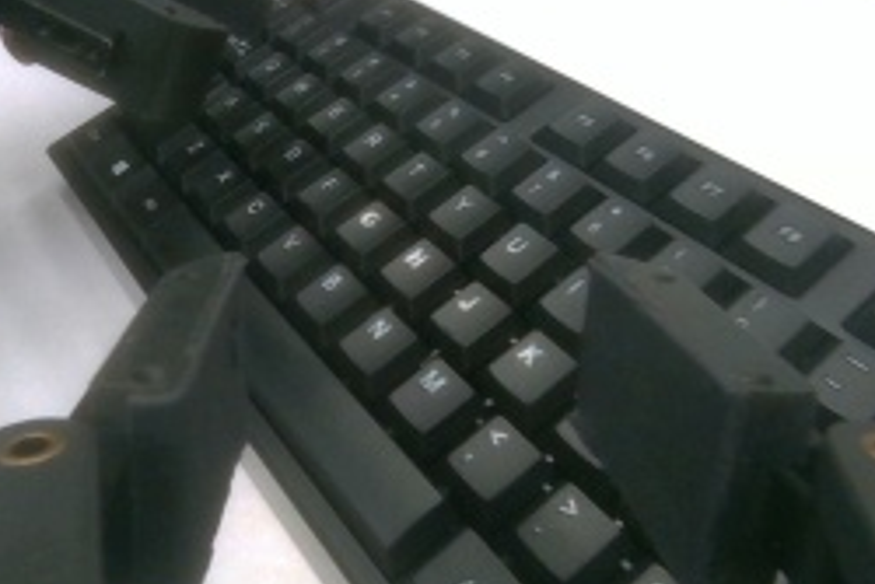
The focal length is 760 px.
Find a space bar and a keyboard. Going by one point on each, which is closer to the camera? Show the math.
Space bar: pixel (386, 498), depth ≈ 14.7 cm
Keyboard: pixel (421, 176), depth ≈ 19.8 cm
Comparison: 14.7 < 19.8
Closer to the camera: space bar
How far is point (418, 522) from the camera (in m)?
0.142
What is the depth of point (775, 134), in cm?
20.7
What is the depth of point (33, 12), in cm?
15.0
